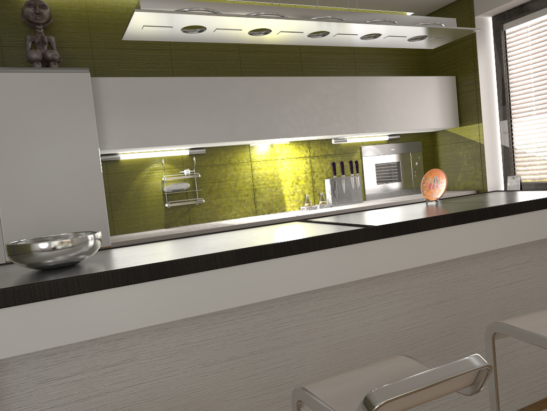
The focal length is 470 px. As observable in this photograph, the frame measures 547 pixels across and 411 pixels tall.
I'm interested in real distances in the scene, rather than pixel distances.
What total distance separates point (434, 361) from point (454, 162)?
2348 mm

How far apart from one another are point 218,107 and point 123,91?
61 centimetres

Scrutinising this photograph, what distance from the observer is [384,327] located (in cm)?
215

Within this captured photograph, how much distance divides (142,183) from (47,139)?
2.56 feet

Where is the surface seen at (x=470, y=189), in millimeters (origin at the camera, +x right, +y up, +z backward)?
(1685, 135, -4044)

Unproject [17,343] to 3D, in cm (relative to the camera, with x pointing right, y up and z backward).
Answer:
(-73, -39, -135)

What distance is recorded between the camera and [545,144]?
3607 mm

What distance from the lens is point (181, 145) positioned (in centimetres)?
310

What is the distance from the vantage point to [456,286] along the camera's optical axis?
2.34m

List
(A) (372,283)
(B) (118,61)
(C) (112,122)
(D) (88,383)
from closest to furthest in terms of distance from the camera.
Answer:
(D) (88,383), (A) (372,283), (C) (112,122), (B) (118,61)

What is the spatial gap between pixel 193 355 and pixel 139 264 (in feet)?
1.50

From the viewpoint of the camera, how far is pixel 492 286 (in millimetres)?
2444

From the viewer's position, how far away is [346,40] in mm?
2285

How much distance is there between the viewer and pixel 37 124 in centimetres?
257

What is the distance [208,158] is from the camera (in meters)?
3.46

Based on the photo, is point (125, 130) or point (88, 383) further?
point (125, 130)

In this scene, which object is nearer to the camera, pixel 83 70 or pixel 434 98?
pixel 83 70

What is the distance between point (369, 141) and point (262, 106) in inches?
47.7

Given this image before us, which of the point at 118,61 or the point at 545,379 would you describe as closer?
the point at 545,379

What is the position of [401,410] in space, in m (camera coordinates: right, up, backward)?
(0.32, -0.52, -1.20)

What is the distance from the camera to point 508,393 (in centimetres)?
250

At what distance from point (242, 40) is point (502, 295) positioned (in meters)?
1.83

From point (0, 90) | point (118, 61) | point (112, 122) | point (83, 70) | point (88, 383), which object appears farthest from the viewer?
point (118, 61)
